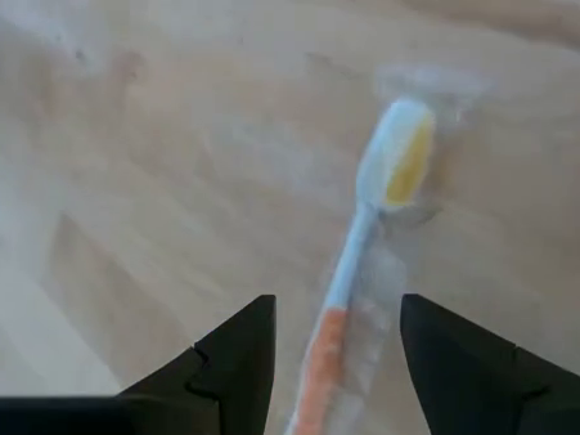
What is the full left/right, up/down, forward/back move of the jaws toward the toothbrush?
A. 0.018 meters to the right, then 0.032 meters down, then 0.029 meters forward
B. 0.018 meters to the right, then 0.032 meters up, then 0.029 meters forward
B
